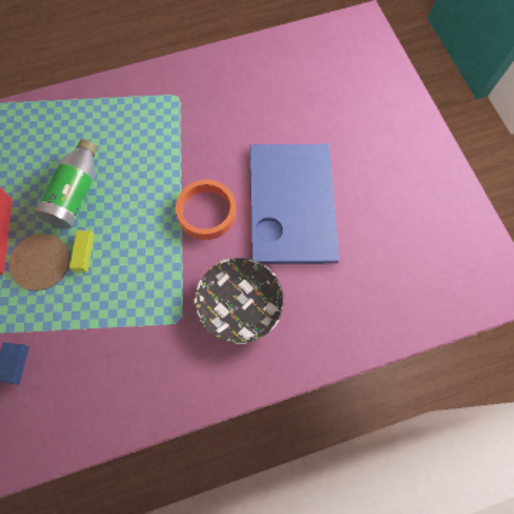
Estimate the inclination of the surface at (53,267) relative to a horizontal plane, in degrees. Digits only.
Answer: 0
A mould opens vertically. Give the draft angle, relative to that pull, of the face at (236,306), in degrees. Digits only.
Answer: 90
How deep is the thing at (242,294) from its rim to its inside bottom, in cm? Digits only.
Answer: 2.8
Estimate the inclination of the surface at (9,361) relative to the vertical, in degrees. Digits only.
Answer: 89
